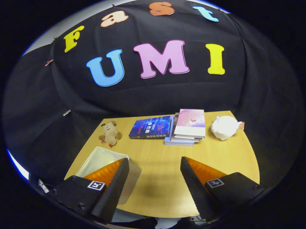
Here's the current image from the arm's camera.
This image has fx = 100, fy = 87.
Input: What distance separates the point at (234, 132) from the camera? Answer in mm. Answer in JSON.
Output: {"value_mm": 428}
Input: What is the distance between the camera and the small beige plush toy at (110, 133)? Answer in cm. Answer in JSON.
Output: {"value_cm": 69.4}
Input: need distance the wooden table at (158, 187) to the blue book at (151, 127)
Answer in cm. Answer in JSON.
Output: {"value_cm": 41.4}
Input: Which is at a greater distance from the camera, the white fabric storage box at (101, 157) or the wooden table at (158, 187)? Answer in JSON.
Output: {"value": "white fabric storage box"}
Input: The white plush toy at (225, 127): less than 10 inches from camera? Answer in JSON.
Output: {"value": false}
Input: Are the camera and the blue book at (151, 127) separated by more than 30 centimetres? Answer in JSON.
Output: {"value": true}
